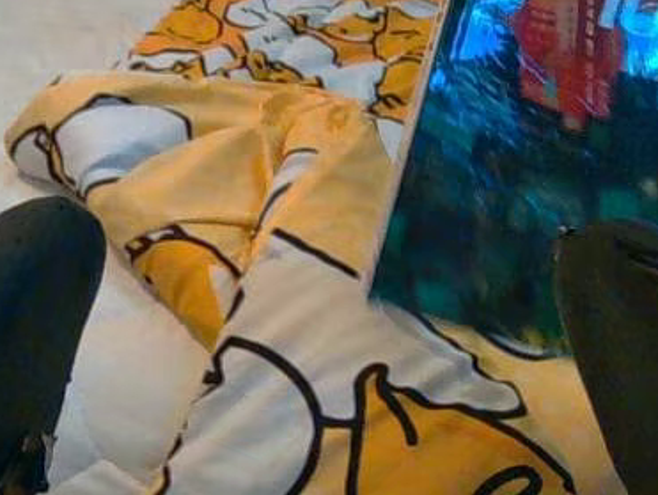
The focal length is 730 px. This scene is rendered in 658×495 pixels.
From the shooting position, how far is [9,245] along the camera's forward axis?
7.9 cm

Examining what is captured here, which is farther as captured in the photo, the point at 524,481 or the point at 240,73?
the point at 240,73

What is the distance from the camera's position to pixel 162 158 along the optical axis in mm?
528

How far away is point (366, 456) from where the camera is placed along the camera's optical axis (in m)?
0.366

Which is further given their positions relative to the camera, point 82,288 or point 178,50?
point 178,50

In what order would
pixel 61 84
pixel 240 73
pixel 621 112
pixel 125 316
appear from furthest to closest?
pixel 240 73 > pixel 61 84 > pixel 125 316 > pixel 621 112

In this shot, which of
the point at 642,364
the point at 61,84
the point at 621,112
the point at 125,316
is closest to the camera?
the point at 642,364

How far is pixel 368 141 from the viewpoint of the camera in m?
0.555

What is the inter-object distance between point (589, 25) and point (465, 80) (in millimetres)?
50

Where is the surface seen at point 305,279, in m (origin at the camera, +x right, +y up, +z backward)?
(-0.015, -0.019, -0.425)

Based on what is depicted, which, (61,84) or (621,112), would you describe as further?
(61,84)

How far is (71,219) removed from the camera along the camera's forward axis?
90 mm

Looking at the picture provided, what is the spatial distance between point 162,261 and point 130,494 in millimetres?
145

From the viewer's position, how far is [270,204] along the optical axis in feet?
1.599

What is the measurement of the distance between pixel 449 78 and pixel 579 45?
5.0 centimetres

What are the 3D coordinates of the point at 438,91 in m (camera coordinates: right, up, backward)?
(0.044, 0.064, -0.295)

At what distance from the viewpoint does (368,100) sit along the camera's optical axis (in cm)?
72.7

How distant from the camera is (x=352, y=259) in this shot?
44.1cm

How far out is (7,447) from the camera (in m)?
0.071

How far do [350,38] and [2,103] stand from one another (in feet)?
1.351

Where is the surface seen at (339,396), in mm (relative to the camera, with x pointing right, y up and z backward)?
(4, -77, -383)

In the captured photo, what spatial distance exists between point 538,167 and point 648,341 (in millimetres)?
219

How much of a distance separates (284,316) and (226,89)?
28.2 cm
